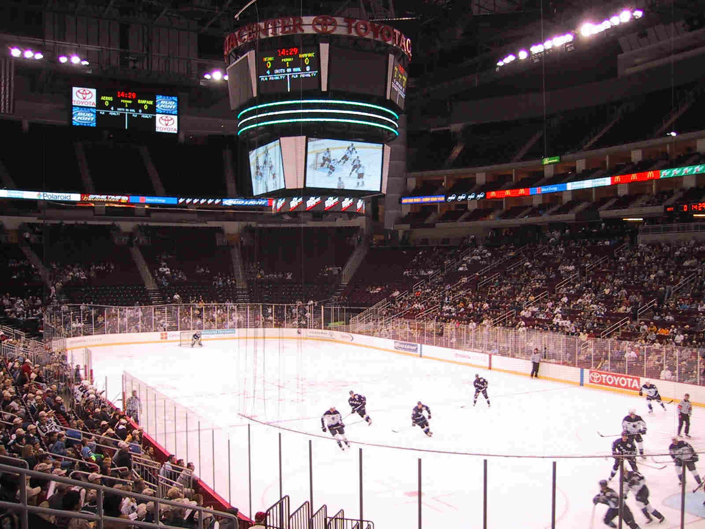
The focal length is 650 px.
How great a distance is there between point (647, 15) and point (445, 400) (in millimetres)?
19587

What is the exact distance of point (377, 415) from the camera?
1866 centimetres

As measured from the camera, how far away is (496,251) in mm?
39938

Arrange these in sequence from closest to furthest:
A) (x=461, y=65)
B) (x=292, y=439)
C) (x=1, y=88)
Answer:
(x=292, y=439)
(x=1, y=88)
(x=461, y=65)

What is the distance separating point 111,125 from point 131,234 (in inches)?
610

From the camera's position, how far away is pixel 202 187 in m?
46.4

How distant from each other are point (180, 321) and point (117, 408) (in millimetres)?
18002

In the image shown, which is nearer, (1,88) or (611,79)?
(1,88)

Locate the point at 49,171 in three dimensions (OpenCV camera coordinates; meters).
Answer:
(-19.57, -6.02, 42.28)

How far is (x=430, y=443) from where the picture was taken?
50.9ft

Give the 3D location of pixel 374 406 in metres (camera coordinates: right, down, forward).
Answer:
(0.68, 4.31, 19.91)

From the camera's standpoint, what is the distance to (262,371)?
85.4 feet

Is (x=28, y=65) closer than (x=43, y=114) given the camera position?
Yes

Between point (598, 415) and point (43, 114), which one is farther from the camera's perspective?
point (43, 114)

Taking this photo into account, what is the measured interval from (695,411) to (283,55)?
18.0 meters

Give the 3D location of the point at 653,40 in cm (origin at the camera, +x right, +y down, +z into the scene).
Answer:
(1645, -1224, 3575)

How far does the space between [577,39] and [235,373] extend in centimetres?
2247

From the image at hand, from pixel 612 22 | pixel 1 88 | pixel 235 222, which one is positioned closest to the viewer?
pixel 1 88

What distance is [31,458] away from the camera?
7.45 metres

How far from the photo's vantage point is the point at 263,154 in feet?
86.5

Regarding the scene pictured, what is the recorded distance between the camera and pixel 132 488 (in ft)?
24.6

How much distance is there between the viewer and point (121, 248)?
43344mm

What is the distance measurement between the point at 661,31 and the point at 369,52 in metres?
19.6
